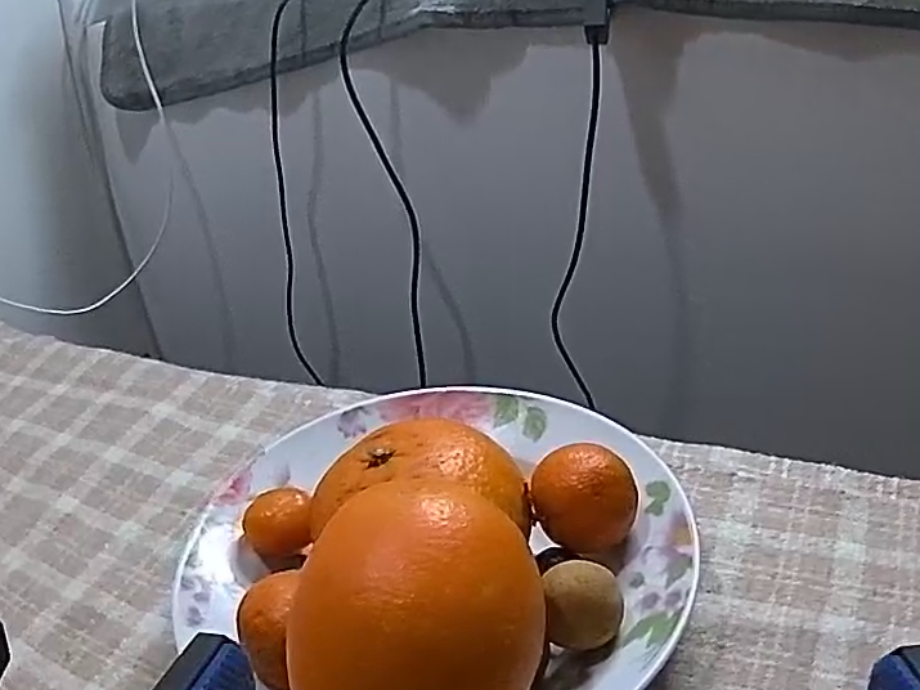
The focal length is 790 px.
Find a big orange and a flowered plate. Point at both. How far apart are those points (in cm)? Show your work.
Big orange: pixel (417, 617), depth: about 17.0 cm
Flowered plate: pixel (660, 559), depth: about 25.5 cm
Offset across the image: about 6.5 cm
Depth offset = 25.5 - 17.0 = 8.5 cm
Distance = sqrt(offset across the image^2 + depth offset^2) = sqrt(6.5^2 + 8.5^2) = 10.7 cm
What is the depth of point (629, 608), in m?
0.25
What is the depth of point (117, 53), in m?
0.50
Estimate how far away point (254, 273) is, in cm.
60.1
